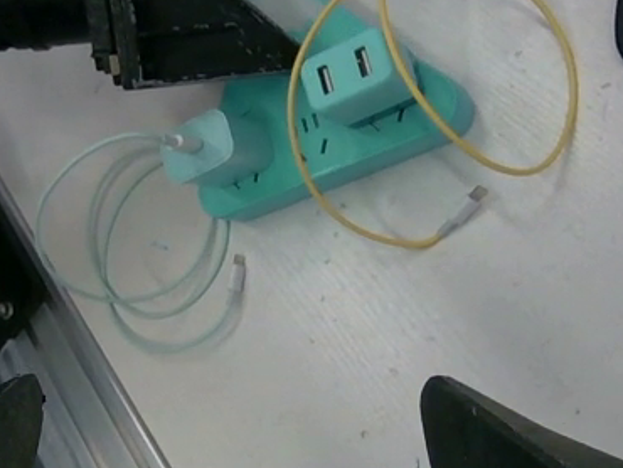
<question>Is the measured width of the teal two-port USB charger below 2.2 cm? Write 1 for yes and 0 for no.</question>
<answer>0</answer>
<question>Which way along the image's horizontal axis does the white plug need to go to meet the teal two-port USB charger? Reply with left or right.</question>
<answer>right</answer>
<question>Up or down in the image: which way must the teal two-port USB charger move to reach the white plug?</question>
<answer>down</answer>
